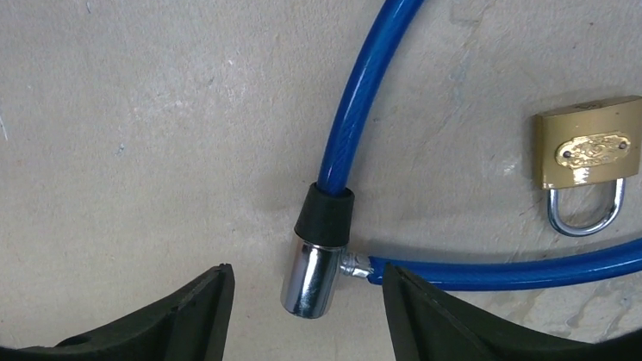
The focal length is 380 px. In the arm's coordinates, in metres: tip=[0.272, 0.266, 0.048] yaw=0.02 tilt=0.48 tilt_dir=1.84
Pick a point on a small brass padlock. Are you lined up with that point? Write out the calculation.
Small brass padlock: at (589, 132)
Where the gripper would land: (312, 256)
Gap right in the picture: about 0.105 m
Gap up in the picture: about 0.053 m
Picture right, in the arm's axes = (cos(yaw), sin(yaw)) = (cos(0.02), sin(0.02)) = (1.000, 0.020)
Picture up, in the arm's axes = (-sin(yaw), cos(yaw)) = (-0.020, 1.000)
Move = gap right * picture right + gap up * picture up = 0.105 * (1.000, 0.020) + 0.053 * (-0.020, 1.000) = (0.104, 0.055) m
New position = tip + move = (0.272, 0.266) + (0.104, 0.055) = (0.376, 0.321) m
Length of the move = sqrt(0.104^2 + 0.055^2) = 0.118 m
Lined up (within 0.02 m)? 0.118 >= 0.02, so no
